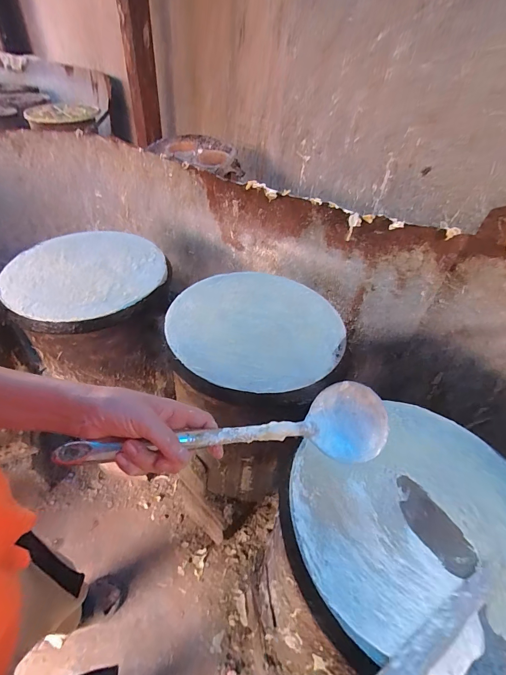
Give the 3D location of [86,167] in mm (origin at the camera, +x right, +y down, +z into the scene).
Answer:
(-607, -617, 1204)

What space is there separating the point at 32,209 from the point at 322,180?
1.117 metres

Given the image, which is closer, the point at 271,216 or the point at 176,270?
the point at 271,216

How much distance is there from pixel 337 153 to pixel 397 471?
1031 mm

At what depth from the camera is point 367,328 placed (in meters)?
1.013

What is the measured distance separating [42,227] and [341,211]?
1.187 m

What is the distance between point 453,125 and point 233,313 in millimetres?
734

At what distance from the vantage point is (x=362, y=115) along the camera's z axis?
0.995 metres

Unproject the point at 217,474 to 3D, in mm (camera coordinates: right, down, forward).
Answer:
(-86, 332, 806)

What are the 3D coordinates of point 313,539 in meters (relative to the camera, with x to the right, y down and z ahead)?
(0.078, 0.257, 0.421)

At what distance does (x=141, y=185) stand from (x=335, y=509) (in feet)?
3.777

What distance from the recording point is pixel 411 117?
0.879 meters

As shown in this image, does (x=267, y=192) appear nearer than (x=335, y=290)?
Yes

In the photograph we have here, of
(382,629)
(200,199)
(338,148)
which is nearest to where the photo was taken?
(382,629)

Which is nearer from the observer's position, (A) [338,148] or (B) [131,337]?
(B) [131,337]

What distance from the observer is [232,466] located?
78.0 cm

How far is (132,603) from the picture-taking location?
3.309 feet

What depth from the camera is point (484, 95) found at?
0.751 metres

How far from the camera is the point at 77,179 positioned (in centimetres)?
123.9

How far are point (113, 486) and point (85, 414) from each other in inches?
44.53

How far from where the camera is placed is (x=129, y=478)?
50.37 inches

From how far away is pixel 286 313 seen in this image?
717 mm

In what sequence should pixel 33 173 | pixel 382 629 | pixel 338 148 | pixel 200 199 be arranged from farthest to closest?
pixel 33 173
pixel 338 148
pixel 200 199
pixel 382 629
